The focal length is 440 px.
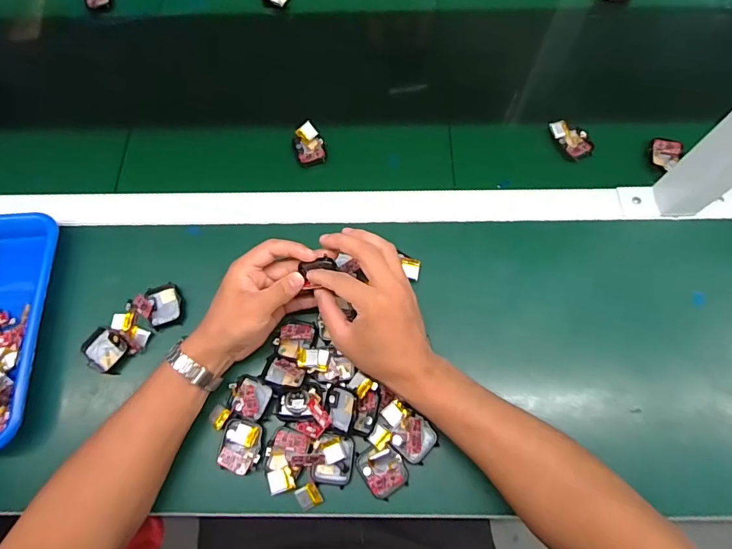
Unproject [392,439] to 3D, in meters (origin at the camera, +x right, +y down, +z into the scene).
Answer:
(0.025, 0.155, 0.410)

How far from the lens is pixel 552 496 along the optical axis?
0.337m

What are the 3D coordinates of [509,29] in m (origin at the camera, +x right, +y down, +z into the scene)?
(0.366, -0.626, 1.114)

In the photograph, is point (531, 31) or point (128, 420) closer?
point (128, 420)

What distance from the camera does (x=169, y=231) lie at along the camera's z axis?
0.498 metres

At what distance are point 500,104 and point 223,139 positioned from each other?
92.3 cm

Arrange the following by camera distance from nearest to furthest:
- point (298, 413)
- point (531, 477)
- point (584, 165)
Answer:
point (531, 477) → point (298, 413) → point (584, 165)

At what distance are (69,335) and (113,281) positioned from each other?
2.73 inches

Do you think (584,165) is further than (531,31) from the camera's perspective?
No

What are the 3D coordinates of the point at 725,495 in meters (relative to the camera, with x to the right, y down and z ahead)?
(0.324, 0.199, 0.392)

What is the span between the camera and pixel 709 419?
1.342ft

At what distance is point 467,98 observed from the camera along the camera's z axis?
125.1 cm

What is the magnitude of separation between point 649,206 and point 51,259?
0.656m

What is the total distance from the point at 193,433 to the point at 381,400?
18.3 cm

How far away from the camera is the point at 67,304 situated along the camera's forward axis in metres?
0.465

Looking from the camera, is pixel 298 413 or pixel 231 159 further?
pixel 231 159

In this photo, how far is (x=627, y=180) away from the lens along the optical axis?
505mm

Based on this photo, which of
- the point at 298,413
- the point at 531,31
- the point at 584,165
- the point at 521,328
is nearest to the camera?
the point at 298,413

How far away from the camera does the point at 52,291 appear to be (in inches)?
18.20

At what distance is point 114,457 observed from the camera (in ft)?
1.198

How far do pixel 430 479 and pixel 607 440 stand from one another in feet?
0.560

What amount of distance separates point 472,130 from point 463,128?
1.3cm

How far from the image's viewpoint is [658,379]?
0.432 metres
